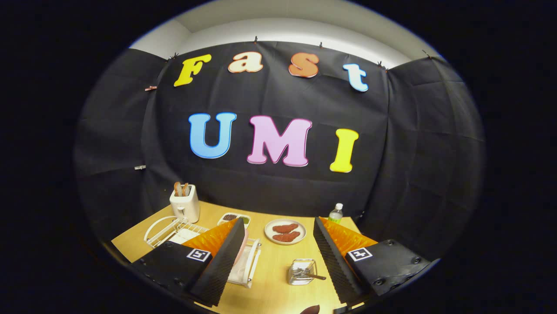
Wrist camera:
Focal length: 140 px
Q1. The wooden bench at (x=273, y=266) — depth?
A1. ~386 mm

Q2. Please compute the straight-line distance between the surface at (x=340, y=74) and the surface at (x=382, y=162).
A2. ~764 mm

Q3. which is nearer, the surface at (x=318, y=259) or the surface at (x=382, y=162)
A3. the surface at (x=318, y=259)

